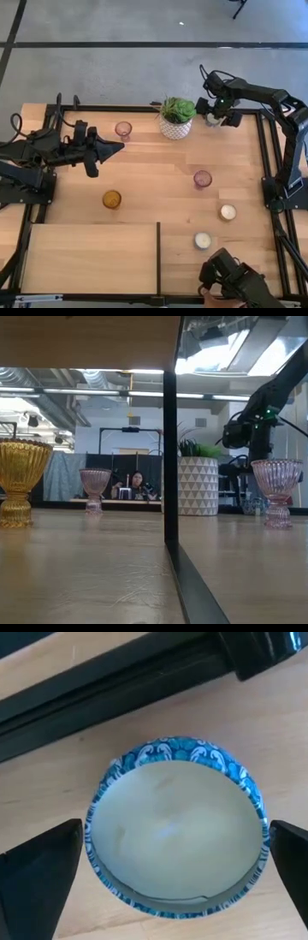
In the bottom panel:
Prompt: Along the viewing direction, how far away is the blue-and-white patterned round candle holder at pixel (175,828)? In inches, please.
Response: ~3.7 in

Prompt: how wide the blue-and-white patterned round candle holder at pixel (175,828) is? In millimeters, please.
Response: ~58 mm

